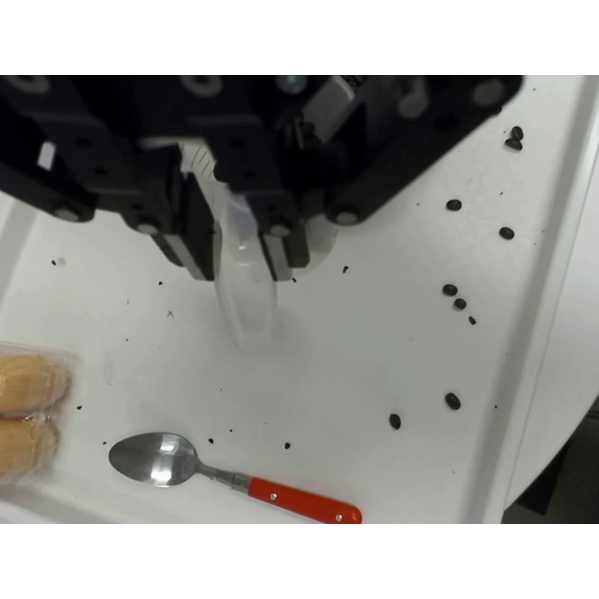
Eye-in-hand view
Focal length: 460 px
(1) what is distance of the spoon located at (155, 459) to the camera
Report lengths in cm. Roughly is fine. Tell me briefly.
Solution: Estimated at 36 cm.
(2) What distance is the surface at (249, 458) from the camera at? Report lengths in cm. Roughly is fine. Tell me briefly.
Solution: About 36 cm from the camera.
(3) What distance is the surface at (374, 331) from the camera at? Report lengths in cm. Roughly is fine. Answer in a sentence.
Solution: The depth is 35 cm.
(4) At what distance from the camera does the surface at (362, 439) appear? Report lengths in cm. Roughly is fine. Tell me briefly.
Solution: About 34 cm.
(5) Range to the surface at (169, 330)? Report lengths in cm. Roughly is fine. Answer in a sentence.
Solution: It's 38 cm away.
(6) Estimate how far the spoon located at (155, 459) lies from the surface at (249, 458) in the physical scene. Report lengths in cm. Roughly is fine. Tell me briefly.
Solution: Approximately 7 cm.
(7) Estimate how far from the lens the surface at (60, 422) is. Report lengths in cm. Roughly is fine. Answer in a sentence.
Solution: The surface at (60, 422) sits about 39 cm away.
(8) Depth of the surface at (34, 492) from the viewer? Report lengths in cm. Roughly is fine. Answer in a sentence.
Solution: I'd say 38 cm.
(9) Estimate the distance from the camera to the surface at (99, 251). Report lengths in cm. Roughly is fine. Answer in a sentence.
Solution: It's 41 cm away.
